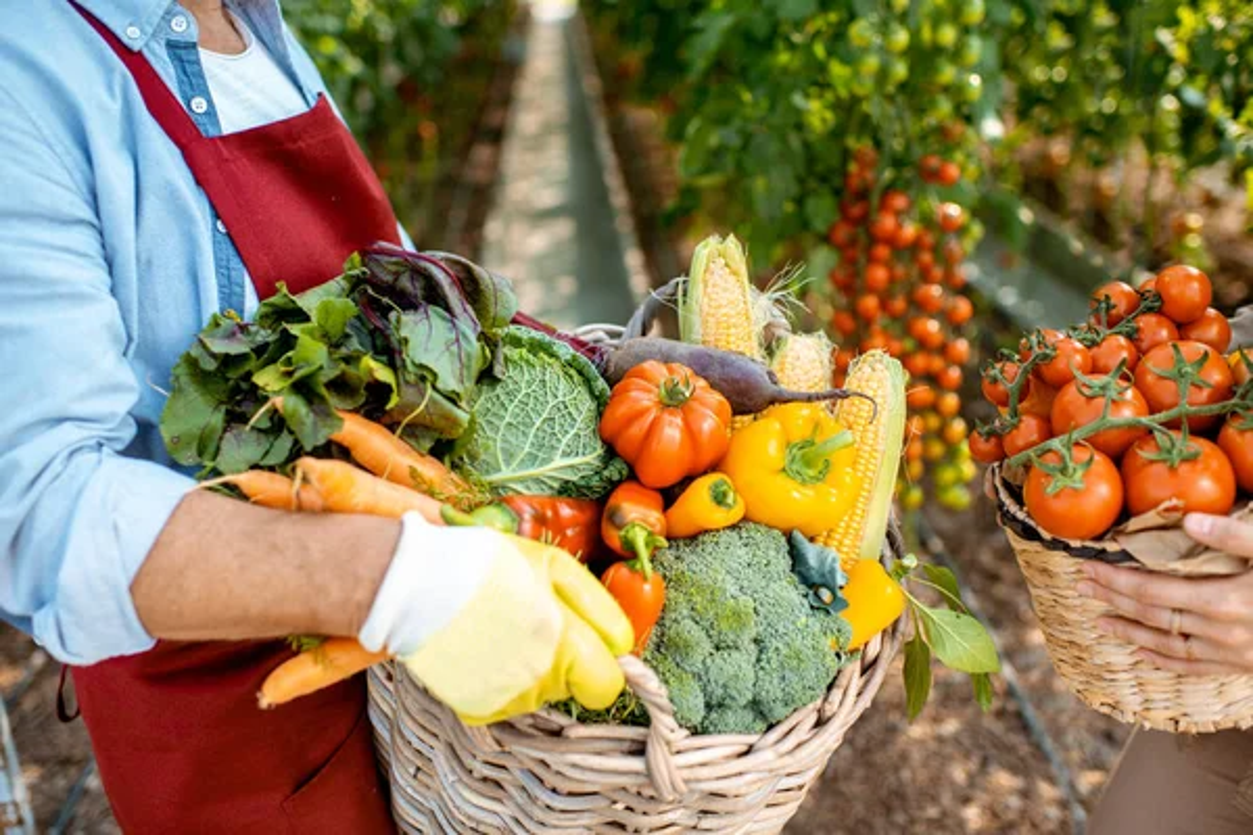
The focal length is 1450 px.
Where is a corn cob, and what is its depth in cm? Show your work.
Location: (871, 454)
Edges: (859, 558), (882, 351)
Size in the image = √((882 - 859)² + (558 - 351)²) = 208 px
Real size ≈ 16.0 cm
Depth = focal length · real size / size in the image = 1450 · 16.0 / 208 = 111.5 cm
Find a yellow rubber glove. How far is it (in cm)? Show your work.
Location: (498, 623)
Edges: (383, 585), (617, 662)
Size in the image = √((617 - 383)² + (662 - 585)²) = 246 px
Real size ≈ 14.3 cm
Depth = focal length · real size / size in the image = 1450 · 14.3 / 246 = 84.3 cm
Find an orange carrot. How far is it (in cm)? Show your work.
Location: (397, 460)
Edges: (276, 397), (473, 502)
Size in the image = √((473 - 276)² + (502 - 397)²) = 223 px
Real size ≈ 14.8 cm
Depth = focal length · real size / size in the image = 1450 · 14.8 / 223 = 96.2 cm
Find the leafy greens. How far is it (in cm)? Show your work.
Location: (337, 362)
Edges: (161, 424), (512, 299)
Size in the image = √((512 - 161)² + (424 - 299)²) = 373 px
Real size ≈ 24.8 cm
Depth = focal length · real size / size in the image = 1450 · 24.8 / 373 = 96.4 cm
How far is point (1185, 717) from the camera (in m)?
1.035
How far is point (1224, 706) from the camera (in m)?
1.029
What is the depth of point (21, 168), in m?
0.862
